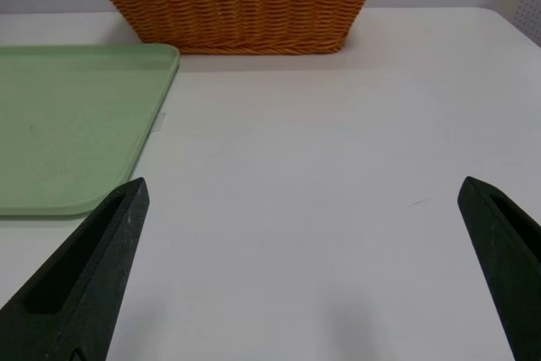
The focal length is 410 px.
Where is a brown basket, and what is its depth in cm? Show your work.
Pixel: (215, 17)
Edge pixels: (124, 17), (355, 17)
Apparent span = 355 - 124 = 231 px
True span ≈ 24.1 cm
Depth = focal length × true span / apparent span = 410 × 24.1 / 231 = 42.8 cm
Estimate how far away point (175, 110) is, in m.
0.365
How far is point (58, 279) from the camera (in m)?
0.087
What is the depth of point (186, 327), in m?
0.196
